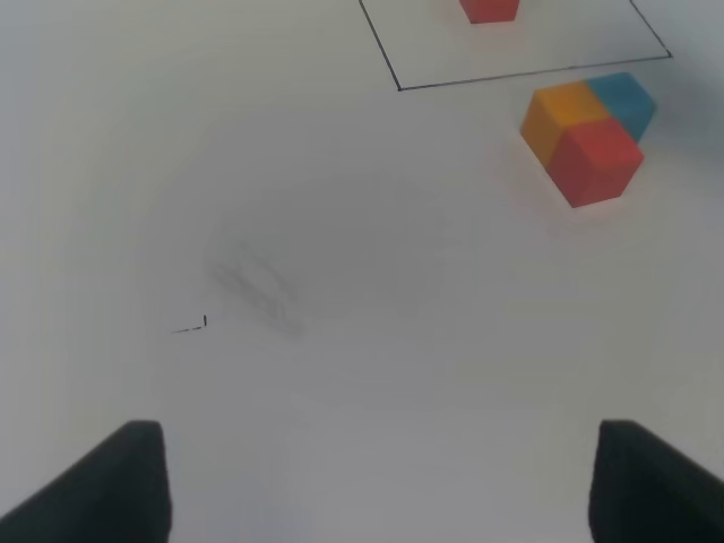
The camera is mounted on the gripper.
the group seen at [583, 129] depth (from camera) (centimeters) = 44
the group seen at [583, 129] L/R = right
